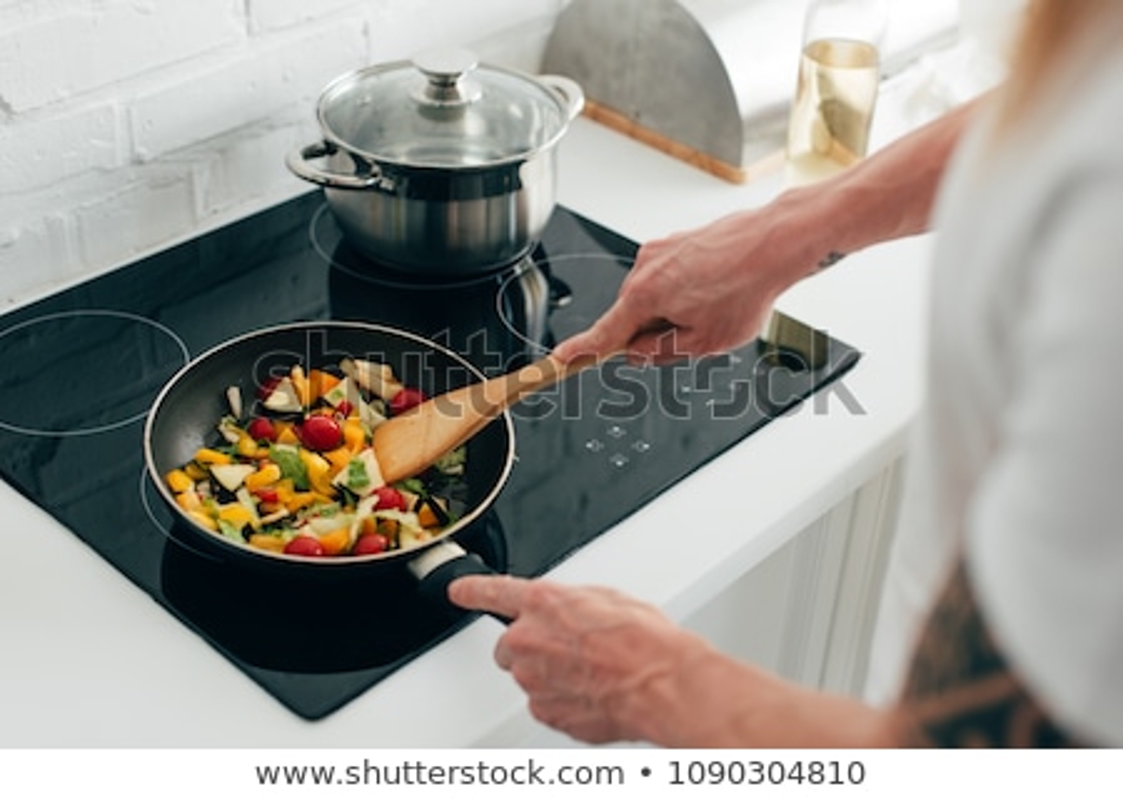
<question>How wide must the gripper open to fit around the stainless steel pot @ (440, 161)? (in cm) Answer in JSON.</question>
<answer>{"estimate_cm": 21.2}</answer>
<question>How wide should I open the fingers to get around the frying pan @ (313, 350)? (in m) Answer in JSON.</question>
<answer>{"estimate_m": 0.264}</answer>
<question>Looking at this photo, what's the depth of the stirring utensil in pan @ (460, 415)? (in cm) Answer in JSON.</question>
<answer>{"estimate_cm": 176.6}</answer>
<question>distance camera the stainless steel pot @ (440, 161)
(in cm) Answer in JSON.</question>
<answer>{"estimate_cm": 199.0}</answer>
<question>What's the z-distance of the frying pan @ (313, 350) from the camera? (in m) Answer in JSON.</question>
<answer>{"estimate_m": 1.855}</answer>
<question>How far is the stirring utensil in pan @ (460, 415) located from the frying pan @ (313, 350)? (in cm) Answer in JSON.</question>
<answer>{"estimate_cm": 15.3}</answer>
